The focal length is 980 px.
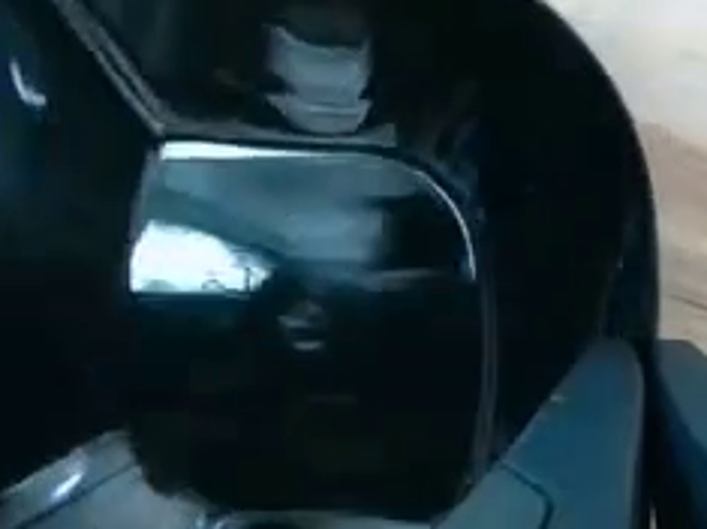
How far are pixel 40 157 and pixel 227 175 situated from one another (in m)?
0.021

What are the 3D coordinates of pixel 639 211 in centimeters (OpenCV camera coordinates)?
(3.5, -0.6, 11.5)

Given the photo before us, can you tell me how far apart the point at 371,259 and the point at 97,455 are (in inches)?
1.55

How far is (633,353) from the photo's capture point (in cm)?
9.8

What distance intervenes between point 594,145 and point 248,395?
52 mm

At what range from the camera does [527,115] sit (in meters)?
0.117

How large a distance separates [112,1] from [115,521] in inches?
2.44

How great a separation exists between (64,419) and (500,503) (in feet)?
0.235

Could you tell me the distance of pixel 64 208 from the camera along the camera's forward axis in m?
0.128

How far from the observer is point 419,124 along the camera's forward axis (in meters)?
0.123

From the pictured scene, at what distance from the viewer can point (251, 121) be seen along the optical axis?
12.8 centimetres

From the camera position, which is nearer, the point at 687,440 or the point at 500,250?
the point at 687,440

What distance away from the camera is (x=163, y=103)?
13.0cm

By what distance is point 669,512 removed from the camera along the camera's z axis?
0.088 metres

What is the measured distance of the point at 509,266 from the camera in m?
0.120

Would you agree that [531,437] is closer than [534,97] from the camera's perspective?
Yes

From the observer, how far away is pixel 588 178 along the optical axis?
0.377ft

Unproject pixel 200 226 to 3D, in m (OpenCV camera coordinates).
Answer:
(-0.018, -0.005, 0.129)

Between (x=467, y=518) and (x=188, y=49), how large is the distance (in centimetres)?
7.8

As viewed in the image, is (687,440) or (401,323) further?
(401,323)

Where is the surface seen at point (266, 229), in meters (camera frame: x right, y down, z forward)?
(-0.010, -0.004, 0.128)
